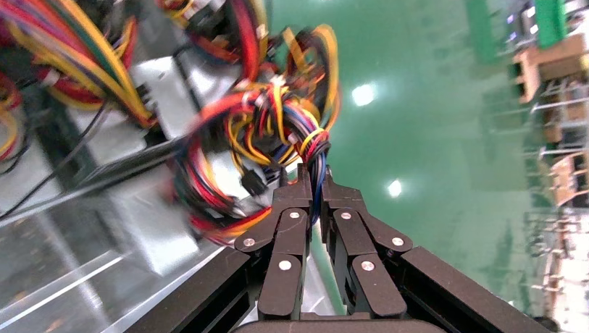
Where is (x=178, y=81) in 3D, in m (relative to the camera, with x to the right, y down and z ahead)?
(-0.099, -0.073, 0.270)

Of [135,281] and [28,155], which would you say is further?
[135,281]

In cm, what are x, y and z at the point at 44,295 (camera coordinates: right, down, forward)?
(-24.1, 12.5, 29.9)

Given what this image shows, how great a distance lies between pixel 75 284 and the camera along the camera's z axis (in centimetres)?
31.6

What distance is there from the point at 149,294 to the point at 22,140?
0.239 meters

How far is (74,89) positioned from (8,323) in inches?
9.23

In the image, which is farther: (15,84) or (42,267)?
(42,267)

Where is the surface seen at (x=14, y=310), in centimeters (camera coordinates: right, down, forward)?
(-25.6, 13.2, 28.3)

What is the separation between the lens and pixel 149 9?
25.8cm

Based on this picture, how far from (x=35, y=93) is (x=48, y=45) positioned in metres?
0.053

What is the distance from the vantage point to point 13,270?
11.26 inches

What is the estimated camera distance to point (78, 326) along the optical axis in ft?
1.025

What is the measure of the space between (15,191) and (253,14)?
8.13 inches

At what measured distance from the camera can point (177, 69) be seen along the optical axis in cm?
27.1

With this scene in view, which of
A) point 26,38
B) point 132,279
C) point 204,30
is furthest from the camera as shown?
point 132,279

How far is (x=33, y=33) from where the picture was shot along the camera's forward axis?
169 mm

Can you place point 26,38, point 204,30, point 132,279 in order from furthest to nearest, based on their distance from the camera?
point 132,279
point 204,30
point 26,38

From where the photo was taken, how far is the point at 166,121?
0.259 metres

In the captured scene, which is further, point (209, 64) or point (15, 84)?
point (209, 64)

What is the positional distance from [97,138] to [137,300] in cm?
21.6

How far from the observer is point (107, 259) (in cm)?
33.7

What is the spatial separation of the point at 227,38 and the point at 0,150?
0.182 meters

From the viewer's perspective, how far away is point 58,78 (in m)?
0.195
